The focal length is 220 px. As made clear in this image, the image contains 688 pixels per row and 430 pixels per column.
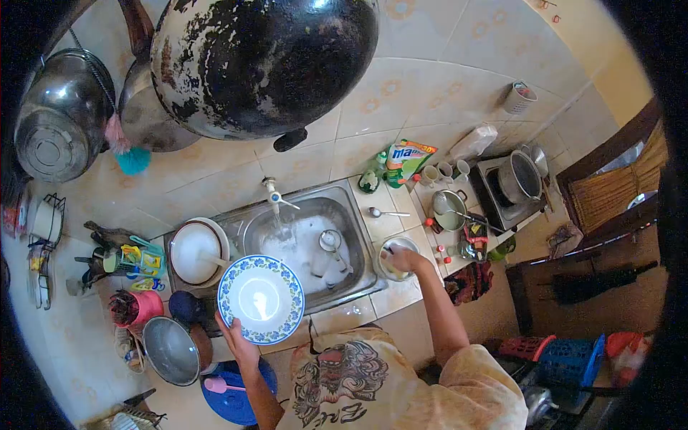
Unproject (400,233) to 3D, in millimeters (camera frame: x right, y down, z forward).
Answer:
(215, 59, 747)

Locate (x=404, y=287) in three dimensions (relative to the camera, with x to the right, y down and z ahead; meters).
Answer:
(0.224, 0.241, 0.699)

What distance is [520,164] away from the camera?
0.777 meters

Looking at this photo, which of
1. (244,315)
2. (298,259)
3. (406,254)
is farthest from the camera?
(298,259)

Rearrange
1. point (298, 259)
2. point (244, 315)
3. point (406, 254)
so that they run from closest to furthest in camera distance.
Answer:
1. point (244, 315)
2. point (406, 254)
3. point (298, 259)

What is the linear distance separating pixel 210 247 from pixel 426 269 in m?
0.614

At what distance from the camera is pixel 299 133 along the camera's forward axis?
0.351 m

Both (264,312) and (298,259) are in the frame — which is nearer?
(264,312)

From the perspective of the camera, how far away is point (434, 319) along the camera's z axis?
1.451 ft

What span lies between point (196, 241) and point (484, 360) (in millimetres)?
793

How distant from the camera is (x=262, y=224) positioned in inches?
31.15

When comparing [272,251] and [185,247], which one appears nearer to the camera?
[185,247]

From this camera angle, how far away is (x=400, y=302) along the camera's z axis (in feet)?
2.254

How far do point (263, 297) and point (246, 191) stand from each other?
0.325 metres

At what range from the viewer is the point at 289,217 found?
855 mm

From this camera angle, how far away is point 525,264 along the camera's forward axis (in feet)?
4.971

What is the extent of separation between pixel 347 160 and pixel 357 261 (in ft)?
1.198

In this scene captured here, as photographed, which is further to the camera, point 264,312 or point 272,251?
point 272,251

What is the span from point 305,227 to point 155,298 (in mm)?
690

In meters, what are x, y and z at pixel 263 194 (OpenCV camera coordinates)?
(-0.233, -0.070, 0.657)

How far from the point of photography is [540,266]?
1.445 meters

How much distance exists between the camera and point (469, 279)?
5.062 ft

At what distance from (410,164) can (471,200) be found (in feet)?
1.587
